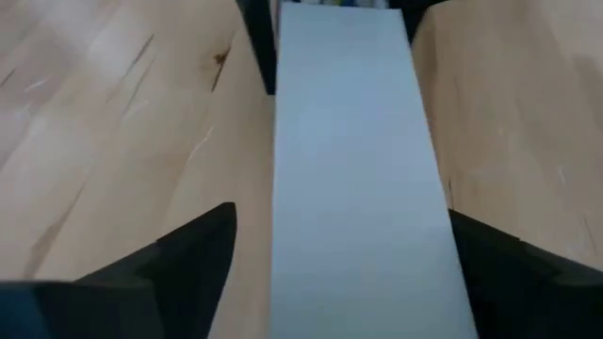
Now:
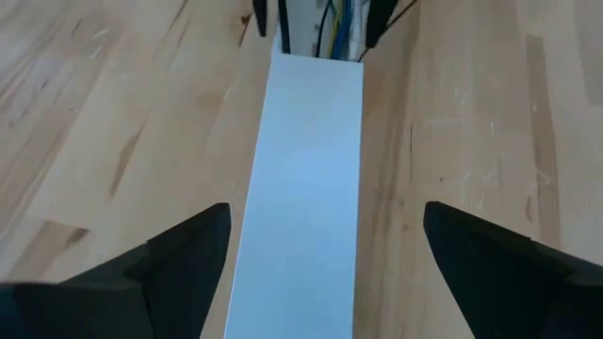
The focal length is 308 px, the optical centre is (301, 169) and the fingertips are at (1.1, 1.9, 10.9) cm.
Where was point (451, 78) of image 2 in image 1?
[489, 116]
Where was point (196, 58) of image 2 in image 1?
[156, 107]
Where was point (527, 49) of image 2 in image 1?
[578, 72]
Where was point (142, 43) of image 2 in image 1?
[89, 93]
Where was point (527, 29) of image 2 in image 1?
[570, 50]
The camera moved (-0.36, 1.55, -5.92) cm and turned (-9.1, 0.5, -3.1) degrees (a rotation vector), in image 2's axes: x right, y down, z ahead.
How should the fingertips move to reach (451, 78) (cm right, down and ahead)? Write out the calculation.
Same point in image 1: (489, 116)
Lens distortion: small
With the camera's turn undone = (489, 116) rotated by (9.1, -0.5, 3.1) degrees = (496, 75)
Parallax in x = 496 - 451 = 45 px
Pixels from centre = 496 - 301 = 195 px
Depth = (focal length * move right - pixels from centre * move ahead) / parallax = (308 * (-0.36) - 195 * (-5.92)) / 45 = (-110.88 - (-1154.4)) / 45 = 1043.52 / 45 = 23.2 cm
Right of the camera ≈ 11.4 cm
Down from the camera ≈ -6.9 cm
Offset = (right, down, depth) - fingertips = (11.4, -6.9, 23.2) - (1.1, 1.9, 10.9) = (10.3, -8.8, 12.3) cm
Would the fingertips close on that exact spot? no
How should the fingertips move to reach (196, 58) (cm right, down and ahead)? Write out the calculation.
Same point in image 1: (156, 107)
Lens distortion: small
With the camera's turn undone = (156, 107) rotated by (9.1, -0.5, 3.1) degrees = (151, 45)
Parallax in x = 151 - 196 = -45 px
Pixels from centre = 151 - 301 = -150 px
Depth = (focal length * move right - pixels from centre * move ahead) / parallax = (308 * (-0.36) - (-150) * (-5.92)) / (-45) = (-110.88 - 888) / (-45) = -998.88 / (-45) = 22.2 cm
Right of the camera ≈ -7.7 cm
Down from the camera ≈ -8.1 cm
Offset = (right, down, depth) - fingertips = (-7.7, -8.1, 22.2) - (1.1, 1.9, 10.9) = (-8.8, -10.0, 11.3) cm
Would the fingertips close on that exact spot? no
